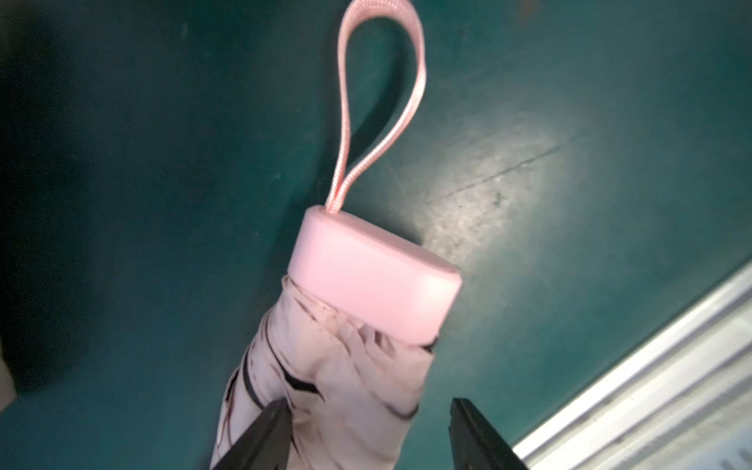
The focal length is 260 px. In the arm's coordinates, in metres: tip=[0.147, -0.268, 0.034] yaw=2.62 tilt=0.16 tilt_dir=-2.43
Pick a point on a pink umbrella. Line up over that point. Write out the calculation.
Pink umbrella: at (345, 366)
Where the gripper would land: (371, 405)
Offset right in the picture ~ -0.008 m
Offset up in the picture ~ 0.018 m
Picture right, in the arm's axes = (cos(yaw), sin(yaw)) = (cos(2.62), sin(2.62)) = (-0.867, 0.498)
Picture up, in the arm's axes = (-sin(yaw), cos(yaw)) = (-0.498, -0.867)
Move = offset right * picture right + offset up * picture up = -0.008 * (-0.867, 0.498) + 0.018 * (-0.498, -0.867) = (-0.002, -0.020) m
New position = tip + move = (0.147, -0.268) + (-0.002, -0.020) = (0.145, -0.288) m
Distance to move = sqrt((-0.002)**2 + (-0.020)**2) = 0.02010 m
Lined up already (within 0.02 m)? 0.02010 >= 0.02, so no
